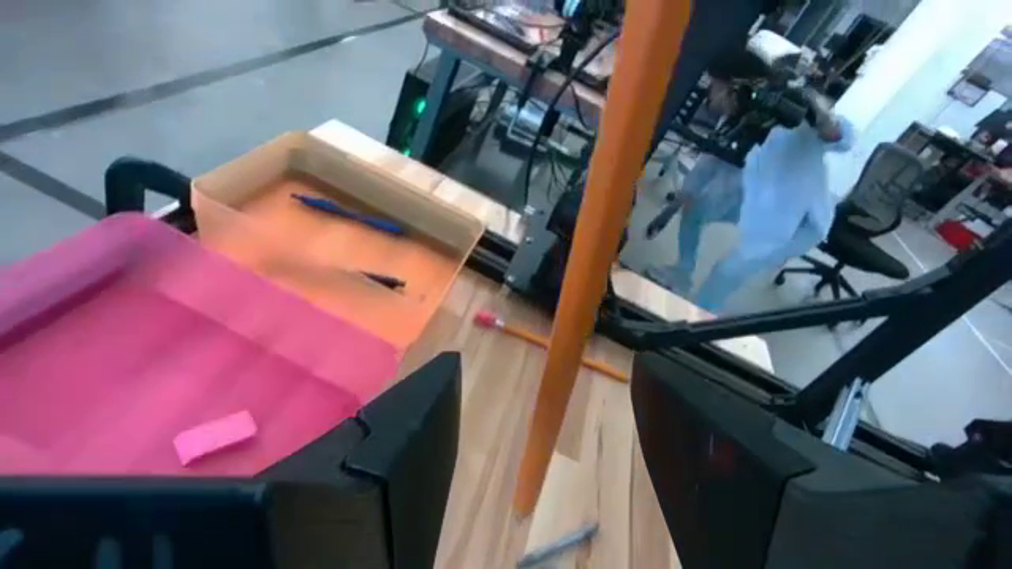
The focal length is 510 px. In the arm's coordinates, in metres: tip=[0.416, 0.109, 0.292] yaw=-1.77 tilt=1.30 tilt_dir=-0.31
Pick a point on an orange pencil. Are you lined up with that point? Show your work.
Orange pencil: pixel (609, 206)
Where the gripper would land, going straight down: below the picture
Error right in the picture ≈ -0.012 m
Error up in the picture ≈ -0.007 m, ignoring height (the point only appears above the landing spot because of the viewpoint)
Picture right, in the arm's axes = (cos(yaw), sin(yaw)) = (cos(-1.77), sin(-1.77)) = (-0.198, -0.980)
Picture up, in the arm's axes = (-sin(yaw), cos(yaw)) = (0.980, -0.198)
Move = error right × picture right + error up × picture up = -0.012 × (-0.198, -0.980) + (-0.007) × (0.980, -0.198) = (-0.004, 0.013) m
Target = tip + move = (0.416, 0.109) + (-0.004, 0.013) = (0.412, 0.122) m
Distance to move = √((-0.004)² + 0.013²) = 0.014 m
Lined up (within 0.02 m)? 0.014 < 0.02, so yes
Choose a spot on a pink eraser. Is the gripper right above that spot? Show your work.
Pink eraser: pixel (212, 438)
Where the gripper would land, going straight down: below the picture
Error right in the picture ≈ -0.126 m
Error up in the picture ≈ 0.154 m
Picture right, in the arm's axes = (cos(yaw), sin(yaw)) = (cos(-1.77), sin(-1.77)) = (-0.198, -0.980)
Picture up, in the arm's axes = (-sin(yaw), cos(yaw)) = (0.980, -0.198)
Move = error right × picture right + error up × picture up = -0.126 × (-0.198, -0.980) + 0.154 × (0.980, -0.198) = (0.176, 0.093) m
Target = tip + move = (0.416, 0.109) + (0.176, 0.093) = (0.592, 0.202) m
Distance to move = √(0.176² + 0.093²) = 0.199 m
Lined up (within 0.02 m)? 0.199 ≥ 0.02, so no
